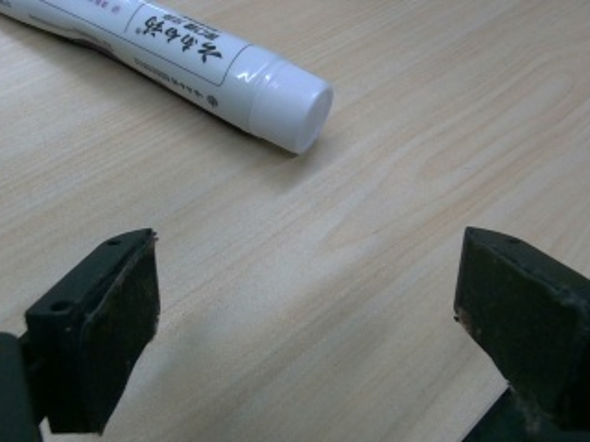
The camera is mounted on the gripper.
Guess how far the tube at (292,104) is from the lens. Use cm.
13.2
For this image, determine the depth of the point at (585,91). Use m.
0.188
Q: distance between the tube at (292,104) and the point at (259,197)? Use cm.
3.4
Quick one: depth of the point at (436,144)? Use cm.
16.3
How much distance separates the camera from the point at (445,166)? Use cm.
15.8
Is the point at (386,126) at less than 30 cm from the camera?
yes
